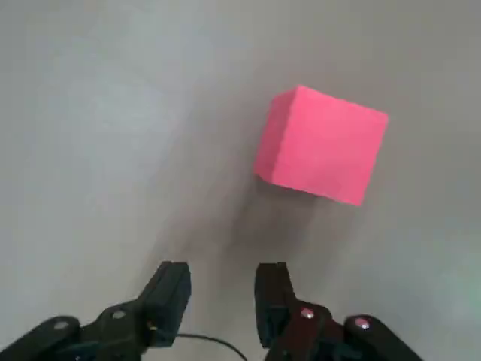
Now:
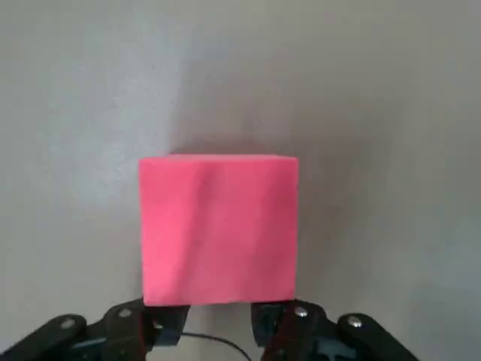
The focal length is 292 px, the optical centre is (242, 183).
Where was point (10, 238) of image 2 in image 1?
[141, 122]
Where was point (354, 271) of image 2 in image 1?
[371, 222]
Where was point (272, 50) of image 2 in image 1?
[367, 47]
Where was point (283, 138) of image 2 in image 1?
hidden
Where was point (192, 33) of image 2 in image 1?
[319, 17]
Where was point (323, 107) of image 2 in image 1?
[387, 98]
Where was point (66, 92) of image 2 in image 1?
[220, 27]
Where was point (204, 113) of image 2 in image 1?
[308, 75]
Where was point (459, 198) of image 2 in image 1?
[453, 191]
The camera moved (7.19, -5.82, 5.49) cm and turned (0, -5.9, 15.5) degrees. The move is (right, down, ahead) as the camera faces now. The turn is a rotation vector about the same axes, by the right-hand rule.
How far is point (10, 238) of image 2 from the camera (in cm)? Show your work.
Match in image 1: (141, 122)
Lens distortion: small
Corrected for the turn = (141, 122) rotated by (0, 5.9, -15.5) degrees = (161, 148)
Disparity in x = 161 - 10 = 151 px
Pixels from centre = 161 - 242 = -81 px
Depth = (focal length · move right - pixels from centre · move ahead) / disparity = (292 · 7.19 - (-81) · 5.49) / 151 = (2099.48 - (-444.69)) / 151 = 2544.17 / 151 = 16.8 cm
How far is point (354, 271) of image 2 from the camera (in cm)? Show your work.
Match in image 1: (371, 222)
Lens distortion: small
Corrected for the turn = (371, 222) rotated by (0, 5.9, -15.5) degrees = (415, 182)
Disparity in y = 182 - 271 = -89 px
Pixels from centre = 182 - 183 = -1 px
Depth = (focal length · move down - pixels from centre · move ahead) / disparity = (292 · (-5.82) - (-1) · 5.49) / (-89) = (-1699.44 - (-5.49)) / (-89) = -1693.95 / (-89) = 19.0 cm
